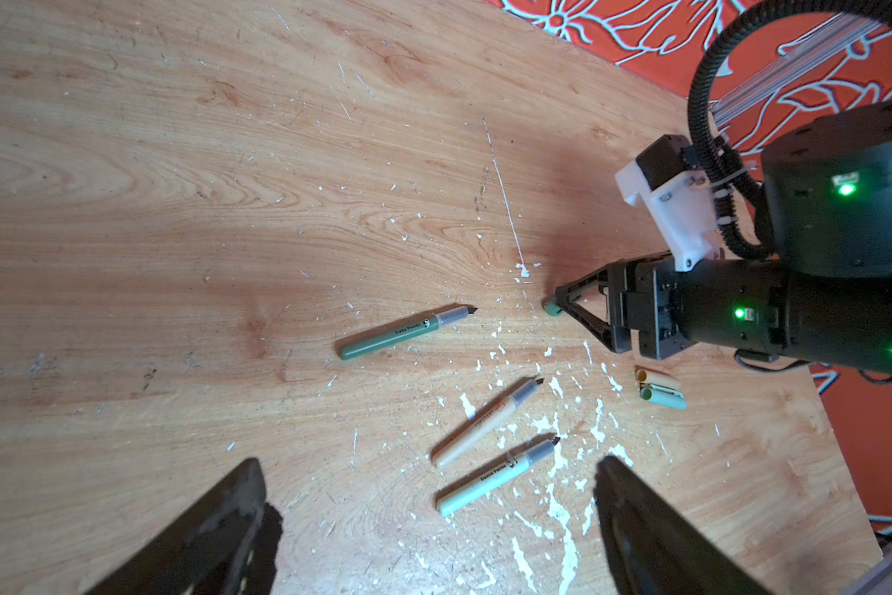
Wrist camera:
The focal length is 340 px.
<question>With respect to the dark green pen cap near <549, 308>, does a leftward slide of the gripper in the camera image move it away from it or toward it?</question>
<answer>Away from it.</answer>
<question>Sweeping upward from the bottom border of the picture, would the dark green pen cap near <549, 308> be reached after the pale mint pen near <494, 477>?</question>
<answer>Yes.</answer>
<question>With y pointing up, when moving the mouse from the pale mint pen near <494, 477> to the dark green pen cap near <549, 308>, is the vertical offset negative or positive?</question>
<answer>Positive.</answer>
